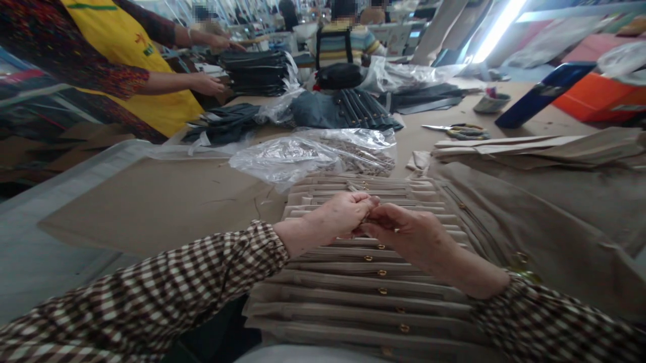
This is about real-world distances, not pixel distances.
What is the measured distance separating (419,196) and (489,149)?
0.197m

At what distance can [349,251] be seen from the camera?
25.7 cm

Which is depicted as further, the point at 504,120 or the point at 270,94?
the point at 270,94

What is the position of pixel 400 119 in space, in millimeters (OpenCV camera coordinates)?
(286, -326, 599)

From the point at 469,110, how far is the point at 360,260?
0.794 m

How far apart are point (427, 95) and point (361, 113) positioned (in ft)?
1.179

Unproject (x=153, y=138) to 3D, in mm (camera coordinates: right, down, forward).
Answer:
(-785, -280, 727)

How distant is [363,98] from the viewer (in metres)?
0.586

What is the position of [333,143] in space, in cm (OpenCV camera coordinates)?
(2.5, -15.6, 45.8)

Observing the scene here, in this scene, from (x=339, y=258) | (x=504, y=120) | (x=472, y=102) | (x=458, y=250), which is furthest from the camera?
(x=472, y=102)

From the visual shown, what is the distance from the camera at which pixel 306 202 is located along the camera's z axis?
33.8cm

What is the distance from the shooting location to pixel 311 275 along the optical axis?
234 millimetres

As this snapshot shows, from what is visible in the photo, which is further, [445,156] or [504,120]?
[504,120]

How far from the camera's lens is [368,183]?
1.183 ft

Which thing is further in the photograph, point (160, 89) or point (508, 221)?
point (160, 89)

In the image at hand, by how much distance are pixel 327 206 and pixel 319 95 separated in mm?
641

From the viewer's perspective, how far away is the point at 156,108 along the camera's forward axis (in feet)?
2.173

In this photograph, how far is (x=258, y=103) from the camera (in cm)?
80.7

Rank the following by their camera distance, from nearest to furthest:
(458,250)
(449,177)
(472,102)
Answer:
(458,250)
(449,177)
(472,102)

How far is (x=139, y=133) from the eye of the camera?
0.709 m

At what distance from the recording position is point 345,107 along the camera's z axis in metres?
0.568

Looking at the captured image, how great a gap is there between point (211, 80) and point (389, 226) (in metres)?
0.932

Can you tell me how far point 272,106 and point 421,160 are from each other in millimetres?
537
